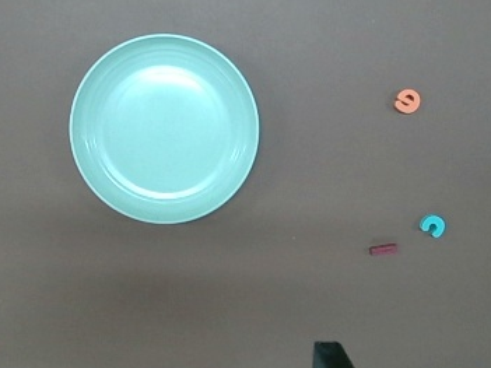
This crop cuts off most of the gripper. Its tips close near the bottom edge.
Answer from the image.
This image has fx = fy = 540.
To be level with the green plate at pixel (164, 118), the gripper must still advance 42.2 cm.
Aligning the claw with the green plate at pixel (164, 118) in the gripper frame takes 1.7 cm left and 5.8 cm up.
